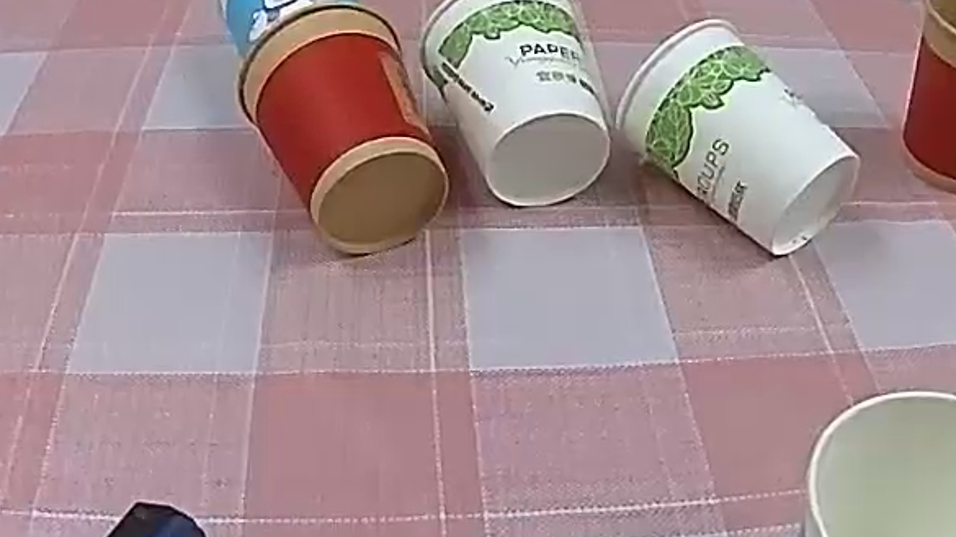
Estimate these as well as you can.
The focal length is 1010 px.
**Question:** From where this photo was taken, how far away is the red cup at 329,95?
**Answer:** 37.7 centimeters

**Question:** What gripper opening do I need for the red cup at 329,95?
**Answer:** 6.0 centimeters

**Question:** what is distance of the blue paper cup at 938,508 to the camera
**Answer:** 26.6 centimeters

